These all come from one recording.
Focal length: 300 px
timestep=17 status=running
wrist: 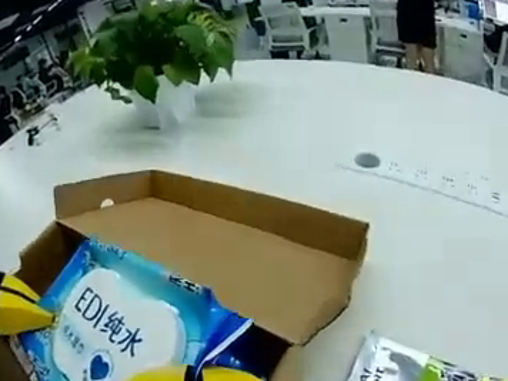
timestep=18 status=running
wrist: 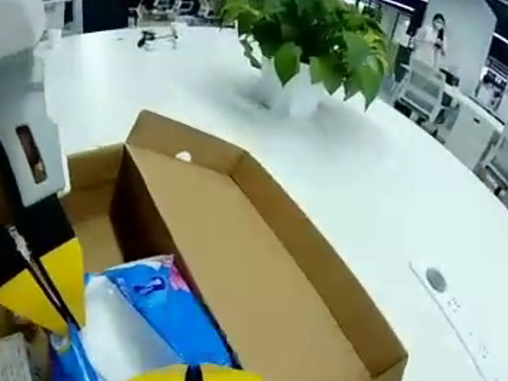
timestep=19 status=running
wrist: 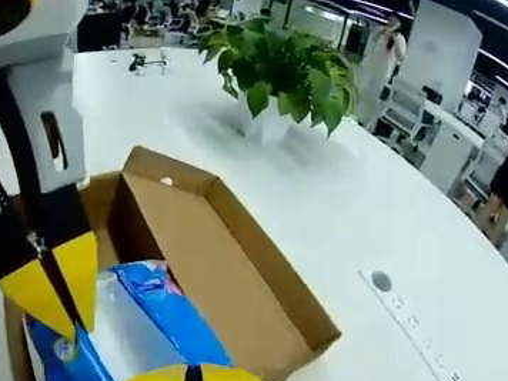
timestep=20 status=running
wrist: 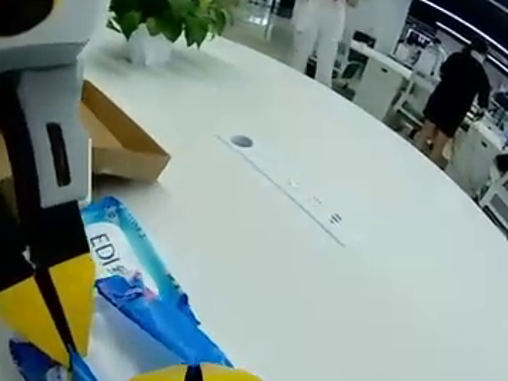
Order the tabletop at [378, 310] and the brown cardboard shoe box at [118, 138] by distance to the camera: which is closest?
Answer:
The tabletop.
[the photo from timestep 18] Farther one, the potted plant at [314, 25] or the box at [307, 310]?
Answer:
The potted plant.
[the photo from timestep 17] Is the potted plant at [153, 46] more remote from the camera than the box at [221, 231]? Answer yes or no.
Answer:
Yes.
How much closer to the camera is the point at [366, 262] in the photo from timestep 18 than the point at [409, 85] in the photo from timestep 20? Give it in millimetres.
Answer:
2230 mm.
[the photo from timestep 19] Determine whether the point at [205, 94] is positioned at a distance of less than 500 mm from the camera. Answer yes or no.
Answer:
No.
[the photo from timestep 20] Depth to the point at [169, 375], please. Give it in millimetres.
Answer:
85 mm.
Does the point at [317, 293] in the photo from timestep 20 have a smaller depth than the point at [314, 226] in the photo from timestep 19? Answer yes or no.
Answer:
Yes.
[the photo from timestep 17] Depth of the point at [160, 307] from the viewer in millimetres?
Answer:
138 mm.
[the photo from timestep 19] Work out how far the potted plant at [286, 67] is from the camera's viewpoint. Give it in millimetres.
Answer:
599 mm.
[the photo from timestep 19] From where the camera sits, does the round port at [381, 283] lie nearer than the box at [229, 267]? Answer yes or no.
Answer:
No.
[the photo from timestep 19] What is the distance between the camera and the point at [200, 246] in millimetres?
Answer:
335 mm.
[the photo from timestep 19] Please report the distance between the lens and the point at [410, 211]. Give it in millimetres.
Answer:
673 mm.
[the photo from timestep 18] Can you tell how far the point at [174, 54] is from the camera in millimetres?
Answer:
926 mm.
